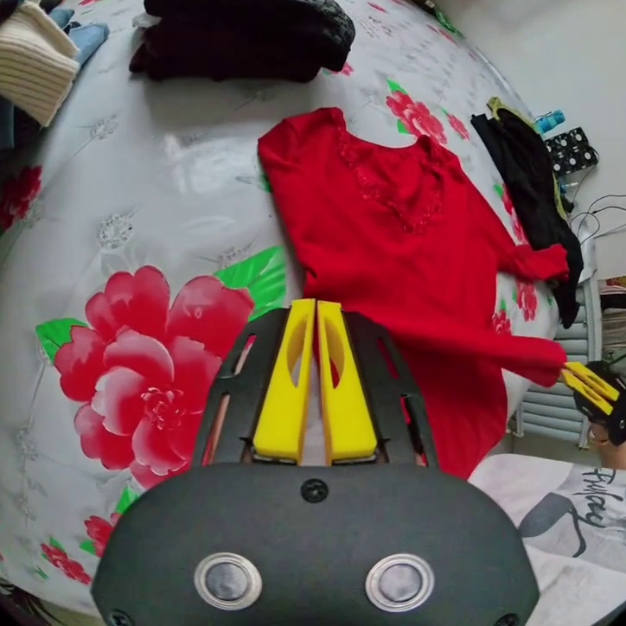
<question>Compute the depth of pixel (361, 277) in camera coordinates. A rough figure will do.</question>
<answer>11 in</answer>
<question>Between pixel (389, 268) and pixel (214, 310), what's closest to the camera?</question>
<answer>Pixel (214, 310)</answer>
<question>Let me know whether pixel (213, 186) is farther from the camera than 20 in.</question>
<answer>No</answer>
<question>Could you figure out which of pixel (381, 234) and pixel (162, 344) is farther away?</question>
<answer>Pixel (381, 234)</answer>
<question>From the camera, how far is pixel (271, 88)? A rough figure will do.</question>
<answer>11 in</answer>
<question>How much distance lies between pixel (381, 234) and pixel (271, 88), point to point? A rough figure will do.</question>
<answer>12 in</answer>
